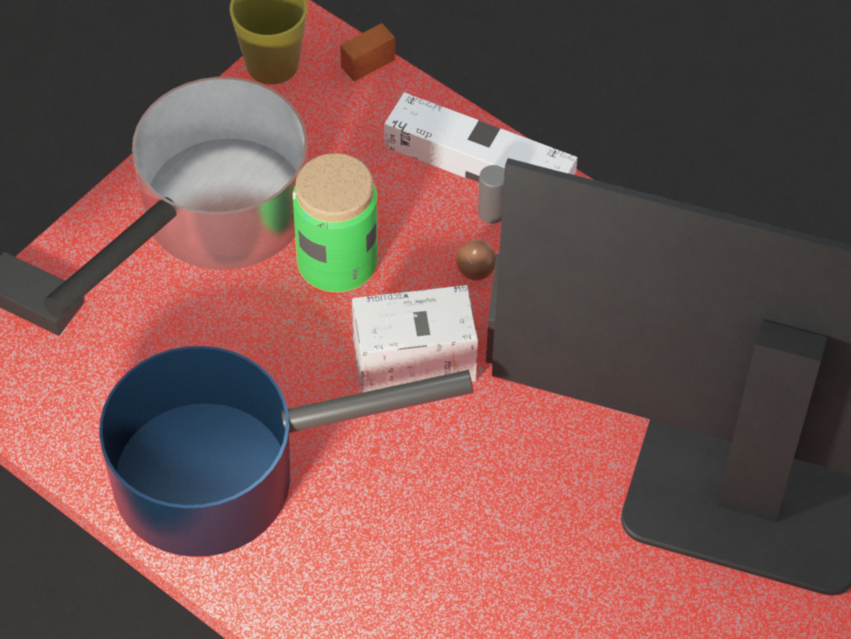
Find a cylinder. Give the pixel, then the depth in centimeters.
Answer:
(490, 194), 225.8 centimeters

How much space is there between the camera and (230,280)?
2.257 metres

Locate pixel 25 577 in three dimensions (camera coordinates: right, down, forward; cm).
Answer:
(-51.3, 33.0, 294.6)

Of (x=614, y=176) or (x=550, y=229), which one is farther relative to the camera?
(x=614, y=176)

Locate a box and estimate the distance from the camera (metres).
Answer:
[31,293], 2.215 metres

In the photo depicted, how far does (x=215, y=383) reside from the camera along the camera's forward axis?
2.143 meters

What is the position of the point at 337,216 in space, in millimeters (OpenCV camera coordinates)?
(-82, -96, 2147)

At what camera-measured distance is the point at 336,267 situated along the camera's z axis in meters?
2.210

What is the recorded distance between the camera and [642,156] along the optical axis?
10.955 feet

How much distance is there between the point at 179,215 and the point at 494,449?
0.377 metres

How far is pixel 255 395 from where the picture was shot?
2.131 metres

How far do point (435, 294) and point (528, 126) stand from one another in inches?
48.86

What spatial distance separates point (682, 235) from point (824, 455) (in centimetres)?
30.6

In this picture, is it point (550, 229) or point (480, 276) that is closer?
point (550, 229)

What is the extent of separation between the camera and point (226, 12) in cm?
348.6

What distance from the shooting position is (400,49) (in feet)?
11.312

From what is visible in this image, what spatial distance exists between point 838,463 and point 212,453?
1.887ft

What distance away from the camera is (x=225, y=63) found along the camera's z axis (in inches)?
134.99

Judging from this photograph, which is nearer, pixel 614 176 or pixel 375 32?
pixel 375 32
